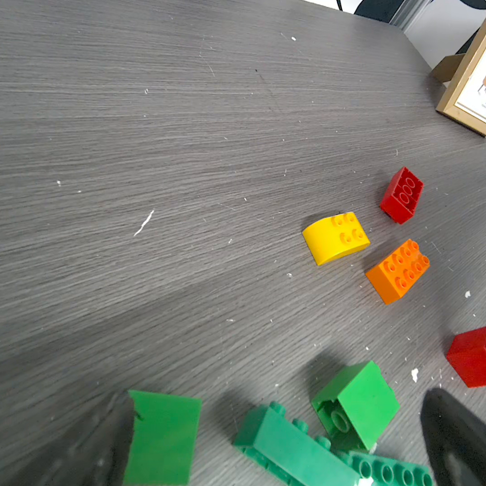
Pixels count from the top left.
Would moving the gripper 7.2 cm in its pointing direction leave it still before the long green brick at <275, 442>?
Nope.
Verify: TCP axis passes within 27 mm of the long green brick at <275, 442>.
Nope.
